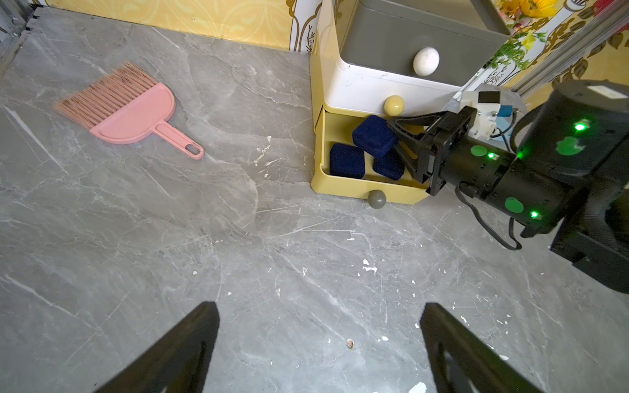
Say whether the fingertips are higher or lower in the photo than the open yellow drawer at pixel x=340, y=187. The fingertips are lower in the photo.
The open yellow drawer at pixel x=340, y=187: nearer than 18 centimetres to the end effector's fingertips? No.
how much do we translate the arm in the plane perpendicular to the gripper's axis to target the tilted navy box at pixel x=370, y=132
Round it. Right 9 centimetres; up 1 centimetre.
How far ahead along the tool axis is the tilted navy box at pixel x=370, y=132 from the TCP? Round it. Roughly 29 centimetres.
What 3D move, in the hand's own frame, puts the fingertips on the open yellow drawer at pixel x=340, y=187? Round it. Shift 4 centimetres to the right, 6 centimetres down and 25 centimetres forward.
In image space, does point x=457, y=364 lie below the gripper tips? Yes.
